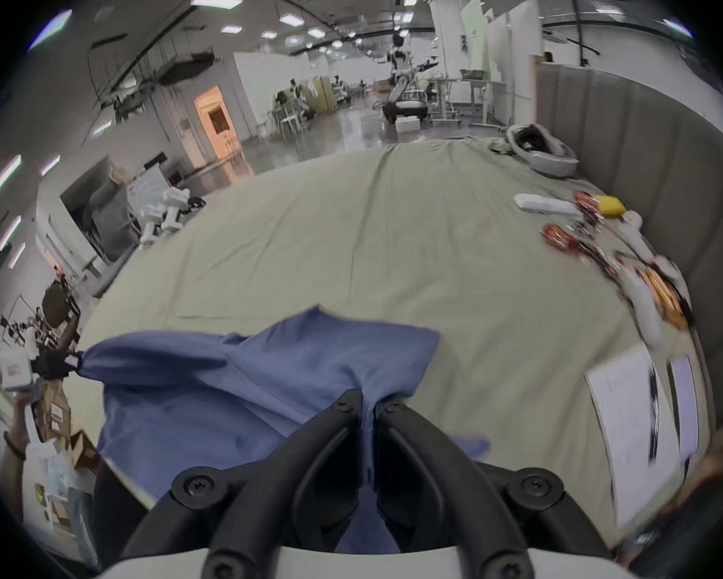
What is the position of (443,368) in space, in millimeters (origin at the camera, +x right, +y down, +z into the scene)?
(90, 86, 235)

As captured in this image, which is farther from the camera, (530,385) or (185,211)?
(185,211)

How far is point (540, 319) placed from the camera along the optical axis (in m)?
0.239

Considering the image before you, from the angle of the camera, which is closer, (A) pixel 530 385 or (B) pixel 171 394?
(A) pixel 530 385

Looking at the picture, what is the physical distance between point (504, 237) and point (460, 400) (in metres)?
0.282

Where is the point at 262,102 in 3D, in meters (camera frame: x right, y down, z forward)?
(-2.890, -5.406, 4.943)

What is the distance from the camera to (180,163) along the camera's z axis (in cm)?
511.0

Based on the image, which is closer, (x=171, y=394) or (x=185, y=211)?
(x=171, y=394)

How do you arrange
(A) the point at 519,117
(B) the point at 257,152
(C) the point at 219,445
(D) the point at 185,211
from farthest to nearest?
(B) the point at 257,152, (A) the point at 519,117, (D) the point at 185,211, (C) the point at 219,445

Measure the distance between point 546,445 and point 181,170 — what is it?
8.650 m

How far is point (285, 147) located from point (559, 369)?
4.817m

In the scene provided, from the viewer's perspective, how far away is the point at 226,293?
15.74 inches

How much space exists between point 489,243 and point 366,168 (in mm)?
468

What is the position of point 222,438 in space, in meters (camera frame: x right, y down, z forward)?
(-0.160, 0.167, 0.200)

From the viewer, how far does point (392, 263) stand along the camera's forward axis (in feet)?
1.165

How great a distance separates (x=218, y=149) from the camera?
18.118ft

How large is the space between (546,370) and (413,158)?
26.13 inches

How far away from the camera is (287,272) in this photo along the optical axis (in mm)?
397

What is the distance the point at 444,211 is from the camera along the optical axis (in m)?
0.420

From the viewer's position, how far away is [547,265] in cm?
28.6

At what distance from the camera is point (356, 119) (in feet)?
13.787

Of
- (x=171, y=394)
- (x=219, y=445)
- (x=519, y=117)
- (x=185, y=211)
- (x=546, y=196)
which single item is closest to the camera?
(x=219, y=445)

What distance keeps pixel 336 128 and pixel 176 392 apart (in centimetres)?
492.9
